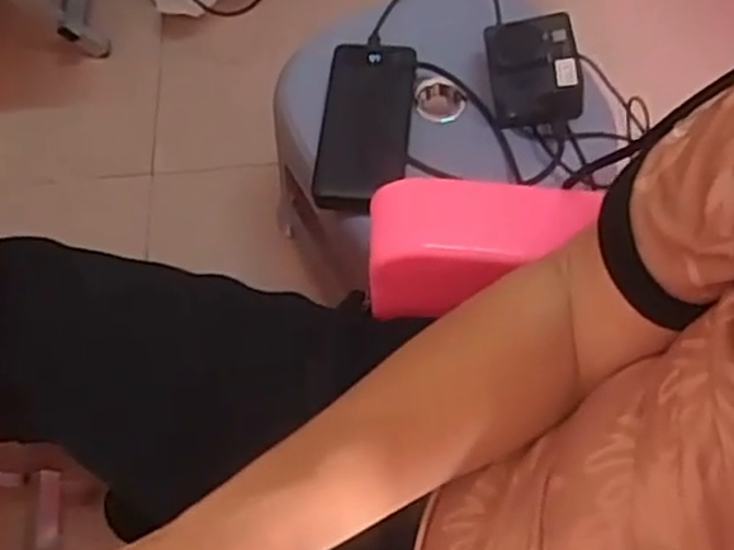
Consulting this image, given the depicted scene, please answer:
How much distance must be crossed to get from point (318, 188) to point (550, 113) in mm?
201

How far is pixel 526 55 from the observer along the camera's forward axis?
67.0 centimetres

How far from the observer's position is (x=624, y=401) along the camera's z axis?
1.174 ft

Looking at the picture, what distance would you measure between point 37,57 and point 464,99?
71.6cm

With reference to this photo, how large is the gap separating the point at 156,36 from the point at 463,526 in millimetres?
928

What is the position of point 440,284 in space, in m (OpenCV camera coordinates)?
(0.043, 0.006, 0.489)

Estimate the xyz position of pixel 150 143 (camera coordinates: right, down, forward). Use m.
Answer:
(-0.280, -0.170, 1.087)

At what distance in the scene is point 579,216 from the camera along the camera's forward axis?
45.8cm

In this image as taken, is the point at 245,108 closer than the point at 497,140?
No

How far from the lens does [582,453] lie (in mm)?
352

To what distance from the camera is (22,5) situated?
3.516 feet

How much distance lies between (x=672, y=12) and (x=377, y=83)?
0.657 m

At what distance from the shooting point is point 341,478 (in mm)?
344

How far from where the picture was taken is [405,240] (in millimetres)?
457

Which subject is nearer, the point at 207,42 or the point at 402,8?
the point at 402,8

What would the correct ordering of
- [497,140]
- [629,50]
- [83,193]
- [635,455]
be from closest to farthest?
[635,455] < [497,140] < [83,193] < [629,50]

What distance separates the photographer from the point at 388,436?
35.4cm

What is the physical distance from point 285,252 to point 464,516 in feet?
2.509

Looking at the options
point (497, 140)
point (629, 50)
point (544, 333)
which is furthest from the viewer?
point (629, 50)

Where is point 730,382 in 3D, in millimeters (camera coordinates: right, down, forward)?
(119, 35, 277)

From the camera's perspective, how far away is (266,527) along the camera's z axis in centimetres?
32.1

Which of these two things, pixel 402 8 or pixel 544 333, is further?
pixel 402 8

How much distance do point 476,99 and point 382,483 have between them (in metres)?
0.449
